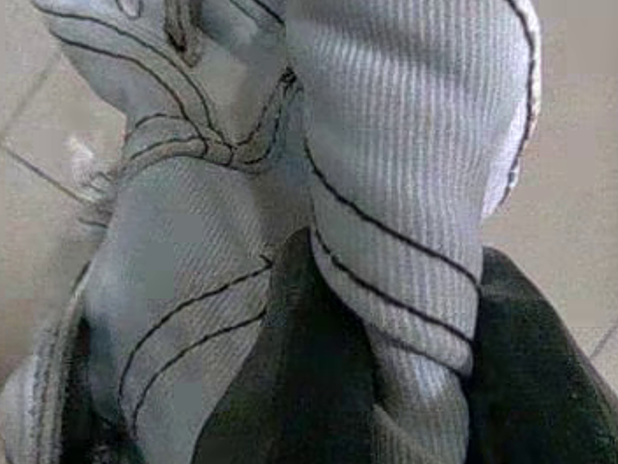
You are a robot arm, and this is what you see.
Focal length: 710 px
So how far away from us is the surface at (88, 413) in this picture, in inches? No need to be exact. about 4 in
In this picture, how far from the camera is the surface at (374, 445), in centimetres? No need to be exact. about 6 cm
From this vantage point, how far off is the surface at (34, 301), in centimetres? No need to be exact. about 65 cm
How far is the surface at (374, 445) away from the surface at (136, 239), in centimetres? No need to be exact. about 6 cm
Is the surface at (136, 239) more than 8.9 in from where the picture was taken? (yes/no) no
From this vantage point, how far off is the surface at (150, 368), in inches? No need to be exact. about 4 in
